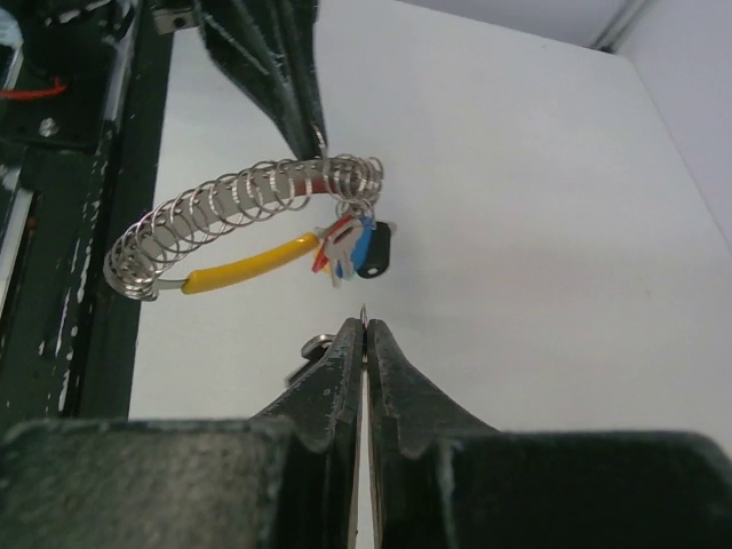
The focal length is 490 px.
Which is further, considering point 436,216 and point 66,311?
point 436,216

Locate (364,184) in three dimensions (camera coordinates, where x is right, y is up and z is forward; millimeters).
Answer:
(-1, 43, 238)

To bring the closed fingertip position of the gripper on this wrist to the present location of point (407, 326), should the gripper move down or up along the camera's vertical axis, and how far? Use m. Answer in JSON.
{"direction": "down", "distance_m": 0.029}

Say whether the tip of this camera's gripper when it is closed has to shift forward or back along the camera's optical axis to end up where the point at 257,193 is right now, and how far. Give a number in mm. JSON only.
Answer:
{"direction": "forward", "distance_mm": 58}

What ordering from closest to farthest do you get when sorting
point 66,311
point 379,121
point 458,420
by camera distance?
point 458,420, point 66,311, point 379,121

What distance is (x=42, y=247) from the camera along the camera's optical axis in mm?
372

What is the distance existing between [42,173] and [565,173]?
1.821 ft

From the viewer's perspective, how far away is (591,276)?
1.761ft

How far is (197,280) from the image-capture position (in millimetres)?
256

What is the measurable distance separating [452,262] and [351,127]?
186 millimetres

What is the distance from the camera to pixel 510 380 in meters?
0.44

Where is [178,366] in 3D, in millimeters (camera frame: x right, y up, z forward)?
(-138, -68, 363)

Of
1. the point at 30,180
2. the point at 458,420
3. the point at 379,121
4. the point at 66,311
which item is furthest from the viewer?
the point at 379,121

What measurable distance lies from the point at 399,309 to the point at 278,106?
26.1 cm

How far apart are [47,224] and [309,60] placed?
29.1 cm

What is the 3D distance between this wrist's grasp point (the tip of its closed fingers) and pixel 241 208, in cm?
8.8

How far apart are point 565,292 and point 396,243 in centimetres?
19.0

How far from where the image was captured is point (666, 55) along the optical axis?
29.09 inches

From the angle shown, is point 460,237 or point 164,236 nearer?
point 164,236

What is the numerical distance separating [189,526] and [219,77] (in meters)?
0.55

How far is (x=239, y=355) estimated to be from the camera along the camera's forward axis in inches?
14.96

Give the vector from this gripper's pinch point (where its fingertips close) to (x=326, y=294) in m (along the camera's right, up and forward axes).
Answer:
(-0.033, 0.000, 0.278)

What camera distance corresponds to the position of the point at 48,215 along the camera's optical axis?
385 millimetres

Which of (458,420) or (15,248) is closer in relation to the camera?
(458,420)

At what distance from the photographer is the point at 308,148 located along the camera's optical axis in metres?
0.22

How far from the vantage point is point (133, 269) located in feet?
0.69

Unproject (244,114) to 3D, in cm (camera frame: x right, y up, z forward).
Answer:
(-12.3, 16.2, 49.8)
